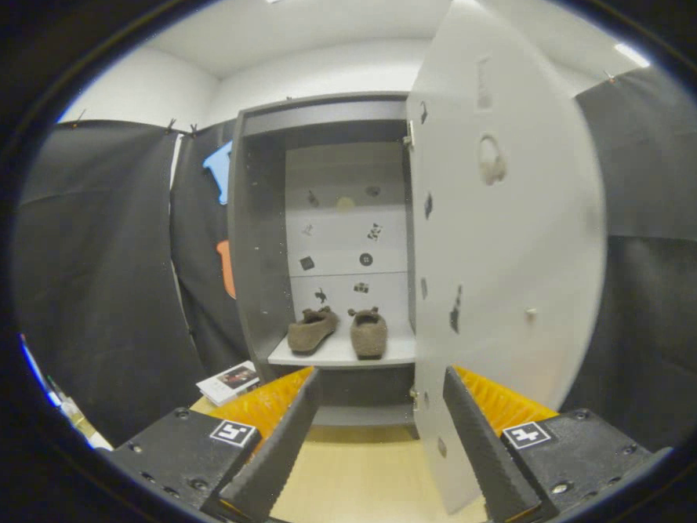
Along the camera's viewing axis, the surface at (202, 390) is 637 millimetres out.
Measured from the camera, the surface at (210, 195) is 1085 millimetres away.
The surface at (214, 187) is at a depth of 1085 millimetres.
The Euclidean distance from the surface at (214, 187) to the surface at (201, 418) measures 1273 millimetres.
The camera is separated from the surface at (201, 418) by 70 millimetres.
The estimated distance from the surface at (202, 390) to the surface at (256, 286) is 496 millimetres.
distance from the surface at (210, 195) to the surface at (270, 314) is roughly 856 millimetres
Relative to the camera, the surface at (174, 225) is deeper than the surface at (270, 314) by 459 millimetres.
